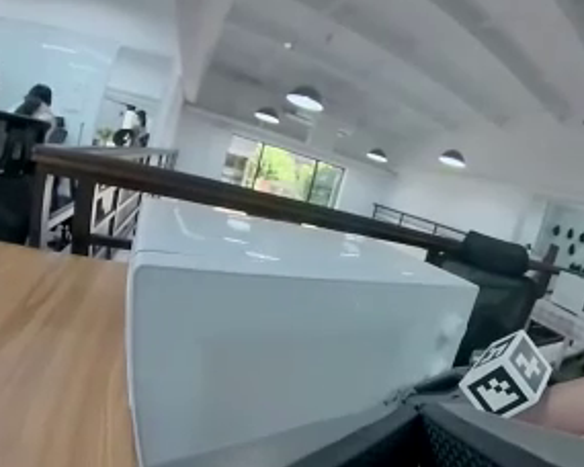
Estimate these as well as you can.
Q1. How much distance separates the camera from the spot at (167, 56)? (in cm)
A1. About 491.3 centimetres.

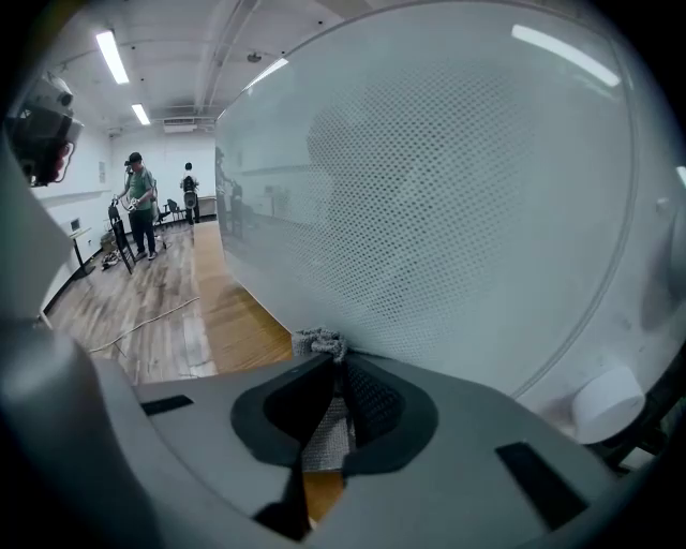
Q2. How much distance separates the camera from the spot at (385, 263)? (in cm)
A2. About 8.5 centimetres.

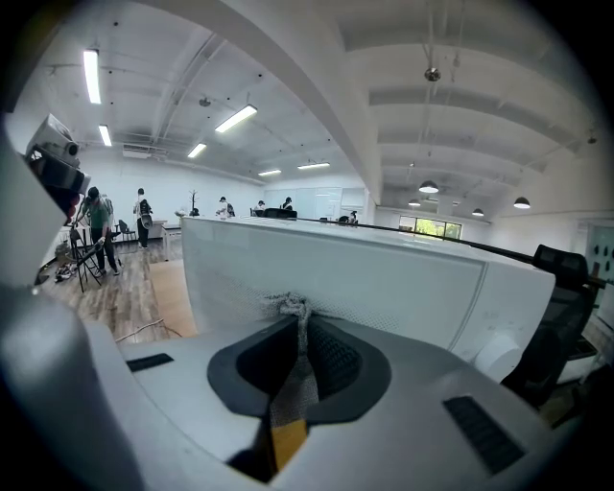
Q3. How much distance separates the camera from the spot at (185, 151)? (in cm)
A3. About 376.8 centimetres.

